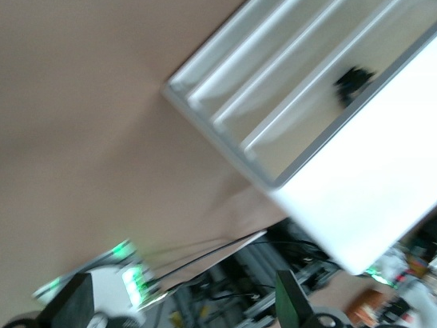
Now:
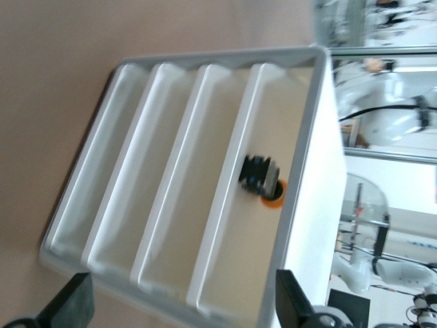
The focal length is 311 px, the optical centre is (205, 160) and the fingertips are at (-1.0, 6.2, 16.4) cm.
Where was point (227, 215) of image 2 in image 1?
[307, 108]
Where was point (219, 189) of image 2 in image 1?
[306, 79]
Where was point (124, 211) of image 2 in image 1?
[232, 79]
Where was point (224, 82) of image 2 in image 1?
out of view
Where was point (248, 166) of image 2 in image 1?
[350, 75]
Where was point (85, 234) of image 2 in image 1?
[198, 83]
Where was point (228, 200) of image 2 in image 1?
[311, 93]
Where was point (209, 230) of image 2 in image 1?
[281, 106]
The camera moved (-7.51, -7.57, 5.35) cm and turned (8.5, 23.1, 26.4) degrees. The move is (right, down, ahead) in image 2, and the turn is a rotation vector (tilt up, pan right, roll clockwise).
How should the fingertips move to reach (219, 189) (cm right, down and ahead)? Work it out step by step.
Match in image 1: (306, 79)
Lens distortion: small
With the camera's turn undone = (306, 79) rotated by (-8.5, -23.1, -26.4) degrees = (147, 121)
Parallax in x = 147 − 219 = -72 px
Pixels from centre = 147 − 205 = -58 px
Depth = (focal length × move right − pixels from centre × move ahead) / parallax = (311 × (-7.51) − (-58) × 5.35) / (-72) = (-2335.61 − (-310.3)) / (-72) = -2025.31 / (-72) = 28.1 cm
Right of the camera = (x − centre x) × depth / focal length = (219 − 205) × 28.1 / 311 = 1.3 cm
Down from the camera = (y − centre y) × depth / focal length = (189 − 160) × 28.1 / 311 = 2.6 cm
Offset = (right, down, depth) − fingertips = (1.3, 2.6, 28.1) − (-1.0, 6.2, 16.4) = (2.3, -3.6, 11.7) cm
Is that point where the fingertips would close? no
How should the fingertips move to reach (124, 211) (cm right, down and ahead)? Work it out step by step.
Match in image 1: (232, 79)
Lens distortion: small
With the camera's turn undone = (232, 79) rotated by (-8.5, -23.1, -26.4) degrees = (78, 148)
Parallax in y = 148 − 211 = -63 px
Pixels from centre = 148 − 160 = -12 px
Depth = (focal length × move down − pixels from centre × move ahead) / parallax = (311 × (-7.57) − (-12) × 5.35) / (-63) = (-2354.27 − (-64.2)) / (-63) = -2290.07 / (-63) = 36.4 cm
Right of the camera = (x − centre x) × depth / focal length = (124 − 205) × 36.4 / 311 = -9.5 cm
Down from the camera = (y − centre y) × depth / focal length = (211 − 160) × 36.4 / 311 = 6.0 cm
Offset = (right, down, depth) − fingertips = (-9.5, 6.0, 36.4) − (-1.0, 6.2, 16.4) = (-8.5, -0.2, 20.0) cm
Is that point where the fingertips would close? no
